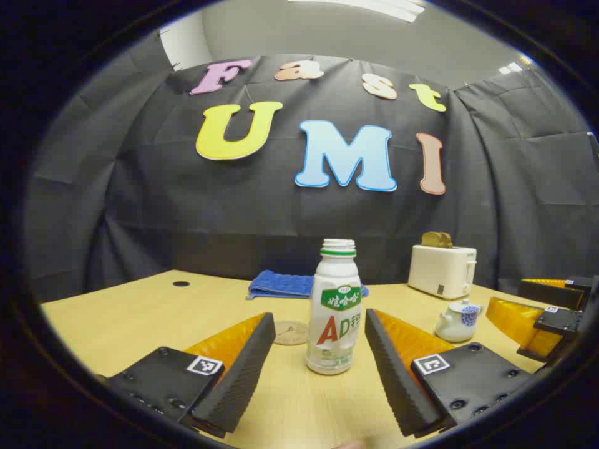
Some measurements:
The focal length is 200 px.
Tell me if the round coaster at (289, 332) is beyond 20 cm from the camera.
A: Yes
B: No
Answer: A
Tell me if point (336, 217) is beyond 100 cm from the camera.
A: No
B: Yes
Answer: A
Tell me if the white bottle at (334, 311) is beyond 30 cm from the camera.
A: No
B: Yes
Answer: A
Tell me if the teapot at (457, 319) is beyond 50 cm from the camera.
A: Yes
B: No
Answer: B
Tell me if point (470, 307) is beyond 9.6 cm from the camera.
A: No
B: Yes
Answer: B
Tell me if point (293, 93) is beyond 200 cm from the camera.
A: No
B: Yes
Answer: A
Taking depth into account, what's the distance between point (290, 317) and the round coaster at (289, 332)?
A: 69.1 cm
B: 6.9 cm
C: 14.8 cm
D: 32.0 cm
Answer: B
Which is at less depth: point (460, 148) or point (290, 317)?
A: point (290, 317)
B: point (460, 148)
Answer: A
